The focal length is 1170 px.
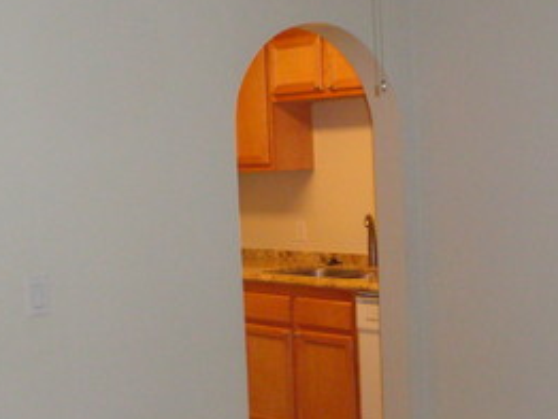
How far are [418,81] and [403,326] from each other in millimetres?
834

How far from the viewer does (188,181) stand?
3.39 m

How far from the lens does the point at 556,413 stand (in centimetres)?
363

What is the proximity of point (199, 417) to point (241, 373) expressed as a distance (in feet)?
0.63

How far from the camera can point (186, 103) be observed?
3383 millimetres

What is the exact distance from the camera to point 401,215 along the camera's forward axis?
13.0ft

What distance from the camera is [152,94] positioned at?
331cm

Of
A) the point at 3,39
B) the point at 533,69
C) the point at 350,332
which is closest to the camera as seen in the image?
the point at 3,39

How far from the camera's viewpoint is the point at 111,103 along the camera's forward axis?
10.6 ft

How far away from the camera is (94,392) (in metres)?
3.22

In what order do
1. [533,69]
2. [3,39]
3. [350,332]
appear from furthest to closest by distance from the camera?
[350,332] > [533,69] > [3,39]

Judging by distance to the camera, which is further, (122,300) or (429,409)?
(429,409)

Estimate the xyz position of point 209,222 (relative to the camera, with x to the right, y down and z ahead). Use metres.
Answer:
(-0.20, 0.04, 3.44)

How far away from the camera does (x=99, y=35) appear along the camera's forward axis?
3202mm

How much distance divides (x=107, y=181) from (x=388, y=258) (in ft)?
3.93

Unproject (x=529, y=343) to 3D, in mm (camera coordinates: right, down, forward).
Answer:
(786, 421, 3675)

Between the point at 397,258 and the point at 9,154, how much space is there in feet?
4.90

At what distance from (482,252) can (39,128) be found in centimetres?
151

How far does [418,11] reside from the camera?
12.9 feet

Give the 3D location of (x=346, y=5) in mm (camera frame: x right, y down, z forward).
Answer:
(218, -666, 3793)

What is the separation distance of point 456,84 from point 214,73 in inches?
34.0

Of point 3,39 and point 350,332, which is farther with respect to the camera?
point 350,332

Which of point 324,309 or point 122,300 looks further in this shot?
point 324,309
